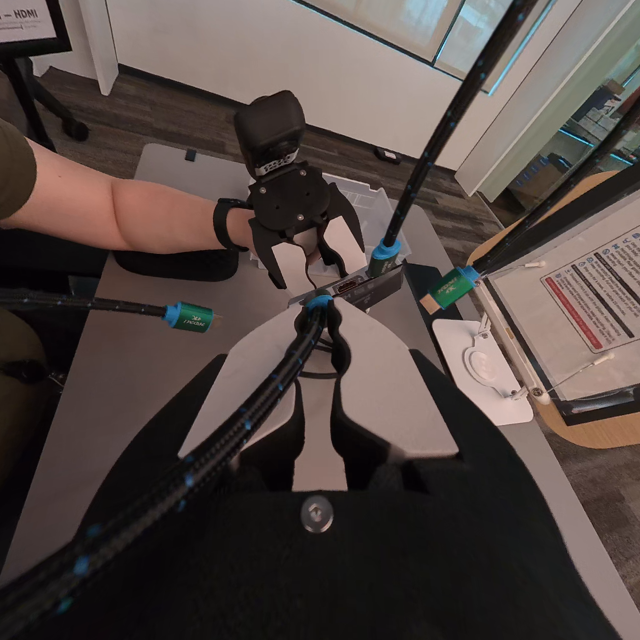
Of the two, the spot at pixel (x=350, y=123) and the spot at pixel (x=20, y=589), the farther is the spot at pixel (x=350, y=123).
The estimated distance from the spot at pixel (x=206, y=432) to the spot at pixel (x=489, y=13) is 3.59 m.
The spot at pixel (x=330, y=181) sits 0.60 m from the camera.
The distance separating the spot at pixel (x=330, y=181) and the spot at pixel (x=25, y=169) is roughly 0.48 m.
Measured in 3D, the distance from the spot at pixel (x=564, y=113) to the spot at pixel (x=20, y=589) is 3.94 m.
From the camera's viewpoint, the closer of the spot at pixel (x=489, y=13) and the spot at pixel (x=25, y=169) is the spot at pixel (x=25, y=169).
